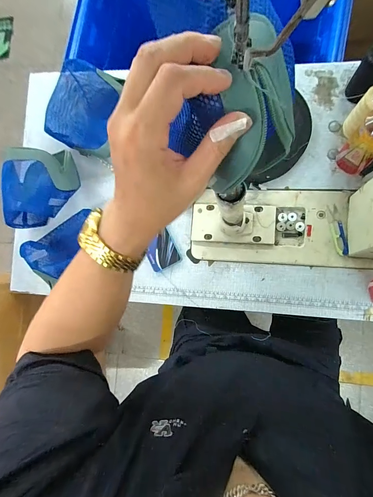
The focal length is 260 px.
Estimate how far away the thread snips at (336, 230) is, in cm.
59.0
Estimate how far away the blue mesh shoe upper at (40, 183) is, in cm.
62.0
